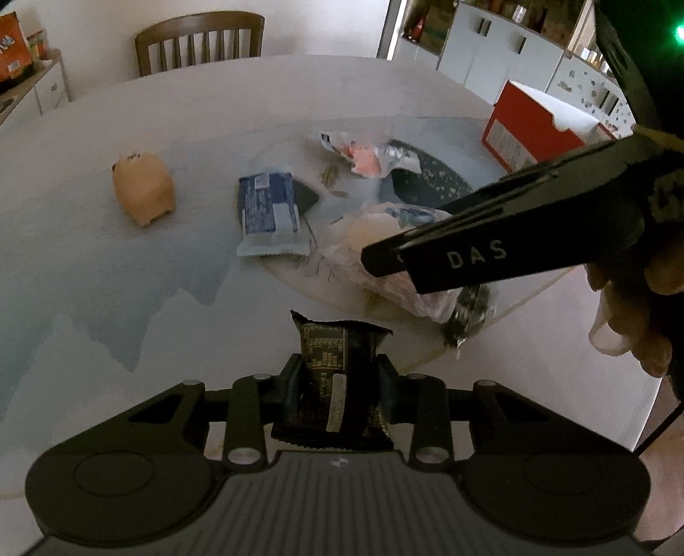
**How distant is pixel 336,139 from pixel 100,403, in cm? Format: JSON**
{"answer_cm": 31.8}

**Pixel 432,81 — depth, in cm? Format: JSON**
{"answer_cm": 54.4}

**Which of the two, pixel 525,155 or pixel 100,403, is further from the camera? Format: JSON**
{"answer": "pixel 525,155"}

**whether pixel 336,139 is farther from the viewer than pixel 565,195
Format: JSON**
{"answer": true}

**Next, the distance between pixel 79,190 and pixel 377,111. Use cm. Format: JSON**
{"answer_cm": 38.4}

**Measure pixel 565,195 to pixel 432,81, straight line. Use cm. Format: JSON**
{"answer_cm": 63.7}

